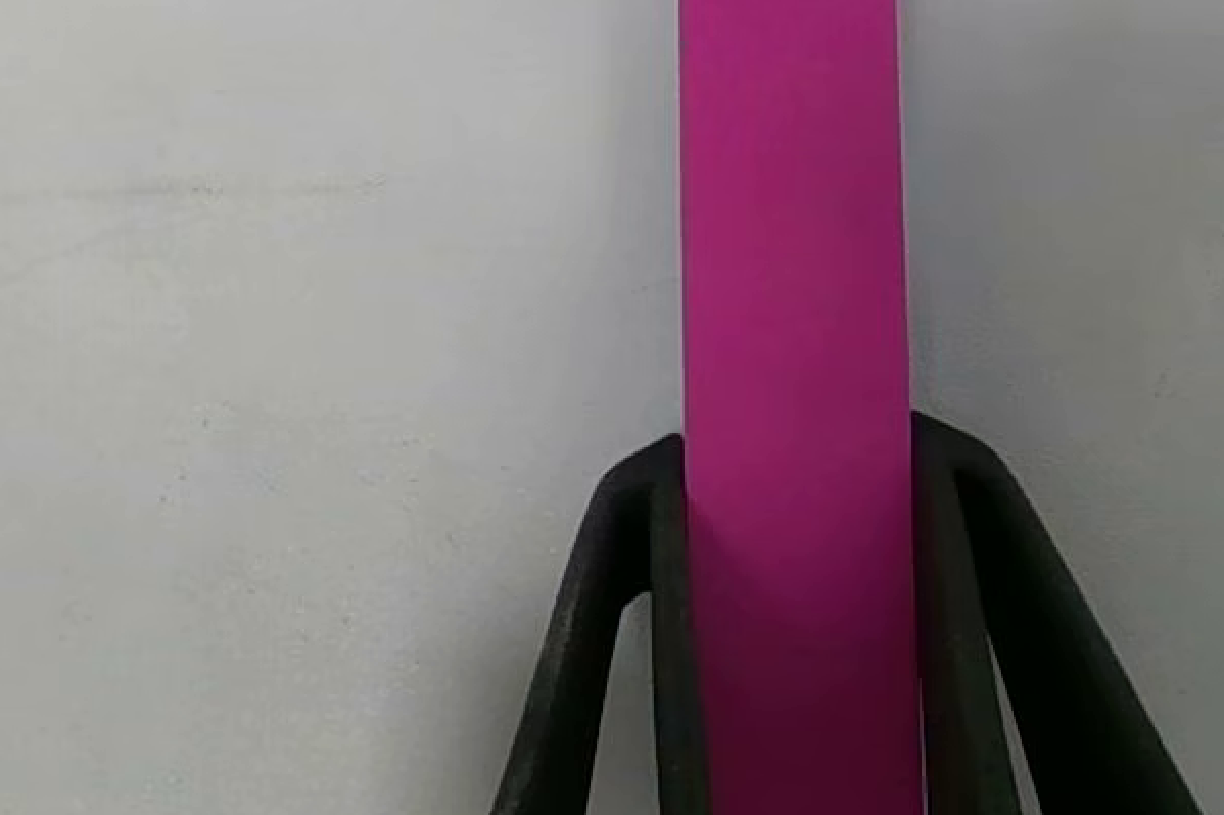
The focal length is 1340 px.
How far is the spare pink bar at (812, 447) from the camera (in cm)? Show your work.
Actual size ≈ 2.0 cm
Edge pixels: (683, 455), (911, 441)
Apparent size = √((911 - 683)² + (455 - 441)²) = 228 px
Distance from the camera = focal length · actual size / apparent size = 1340 · 2.0 / 228 = 11.8 cm
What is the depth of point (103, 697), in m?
0.14
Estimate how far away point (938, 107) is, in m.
0.13
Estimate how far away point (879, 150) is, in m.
0.12
